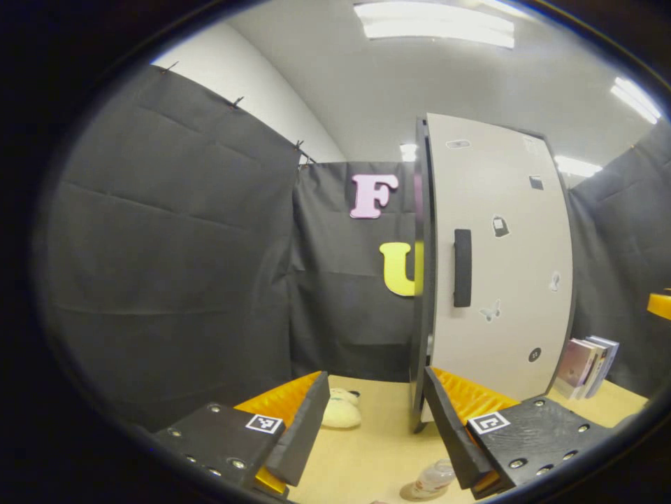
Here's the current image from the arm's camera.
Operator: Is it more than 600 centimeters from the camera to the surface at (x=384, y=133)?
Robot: No
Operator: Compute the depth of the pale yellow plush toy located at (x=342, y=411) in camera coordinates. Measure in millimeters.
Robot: 546 millimeters
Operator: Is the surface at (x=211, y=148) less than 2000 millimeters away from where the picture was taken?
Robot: Yes
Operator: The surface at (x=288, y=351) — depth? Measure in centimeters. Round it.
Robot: 120 centimeters
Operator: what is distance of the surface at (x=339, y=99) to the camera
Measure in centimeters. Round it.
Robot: 212 centimeters
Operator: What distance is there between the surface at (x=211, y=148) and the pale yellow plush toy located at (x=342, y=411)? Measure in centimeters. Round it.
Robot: 140 centimeters
